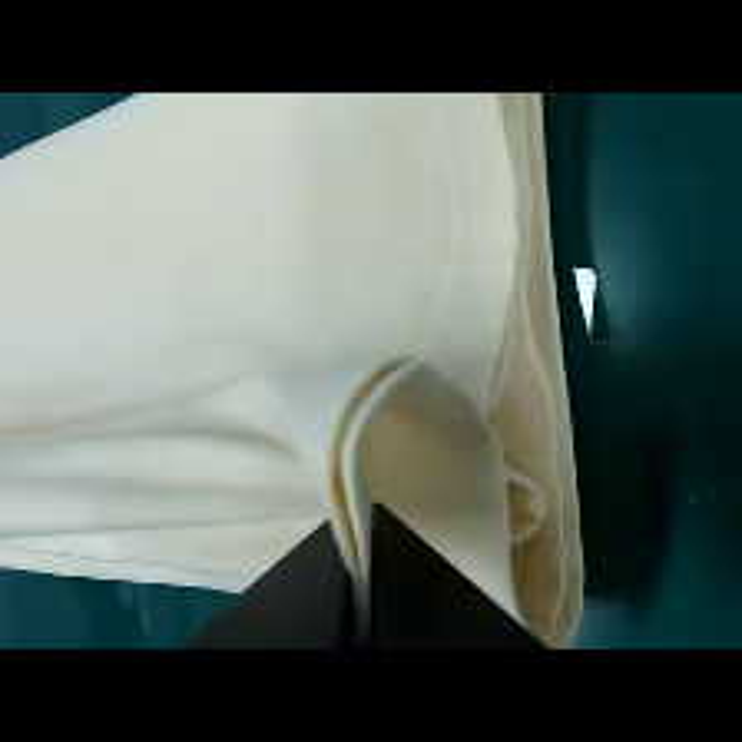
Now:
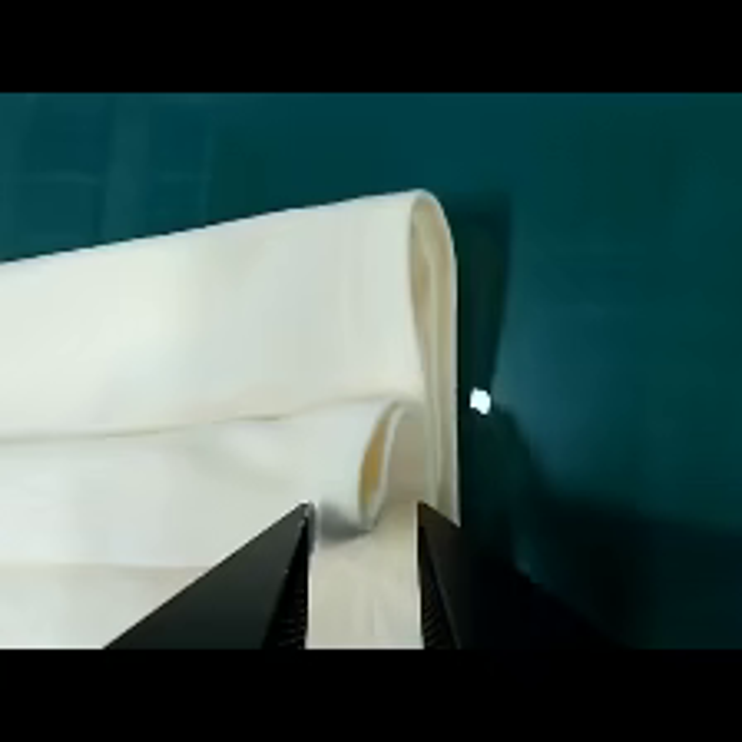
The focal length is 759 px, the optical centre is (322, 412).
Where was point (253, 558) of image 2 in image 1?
on the gripper
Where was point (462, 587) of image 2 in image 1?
on the gripper
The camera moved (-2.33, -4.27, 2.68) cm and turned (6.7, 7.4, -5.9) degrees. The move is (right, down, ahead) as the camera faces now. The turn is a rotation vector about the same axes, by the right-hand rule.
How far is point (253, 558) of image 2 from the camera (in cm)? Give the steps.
Same point in image 1: it moves with the camera, so can't triangulate
Depth by eye ≈ 13.5 cm
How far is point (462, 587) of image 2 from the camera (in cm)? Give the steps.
Same point in image 1: it moves with the camera, so can't triangulate
Depth by eye ≈ 13.0 cm
